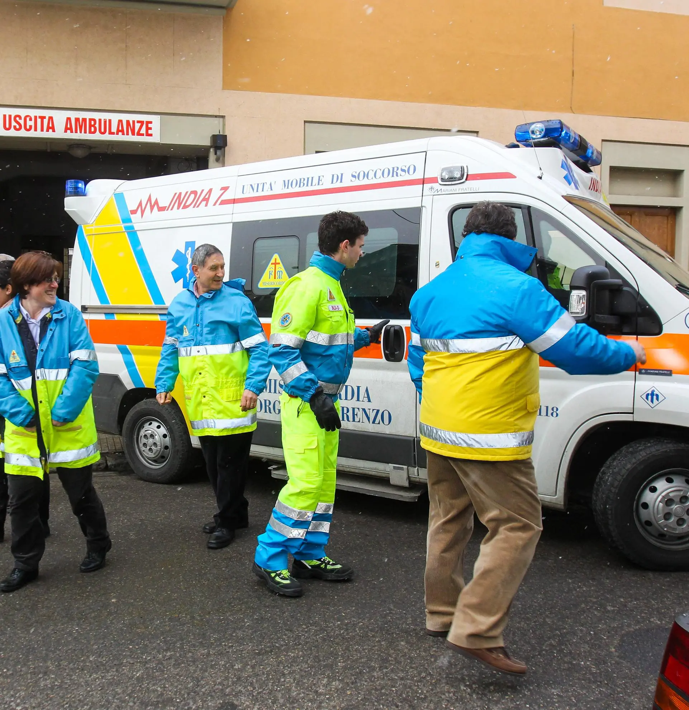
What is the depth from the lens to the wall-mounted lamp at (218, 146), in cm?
999.2
